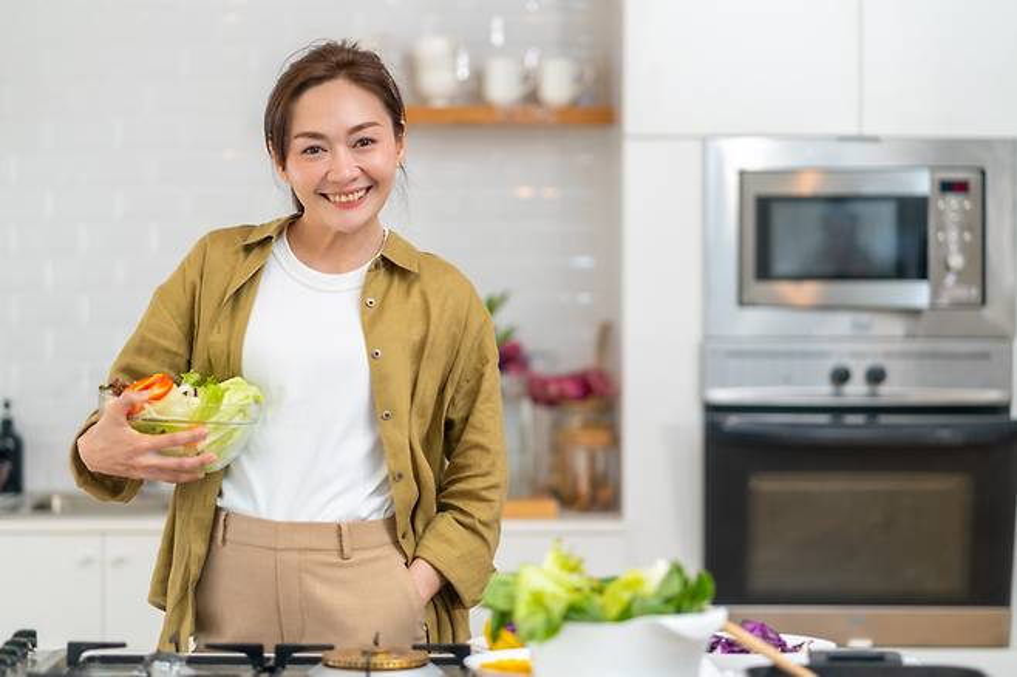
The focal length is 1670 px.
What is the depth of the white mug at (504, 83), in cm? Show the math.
Endpoints: (504, 53), (504, 107)
Actual size ≈ 15.2 cm
Size in the image = 107 - 53 = 54 px
Distance = focal length * actual size / size in the image = 1670 * 15.2 / 54 = 470.1 cm
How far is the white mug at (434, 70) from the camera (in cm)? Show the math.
Endpoints: (431, 34), (438, 107)
Actual size ≈ 20.7 cm
Size in the image = sqrt((438 - 431)^2 + (107 - 34)^2) = 73 px
Distance = focal length * actual size / size in the image = 1670 * 20.7 / 73 = 473.5 cm
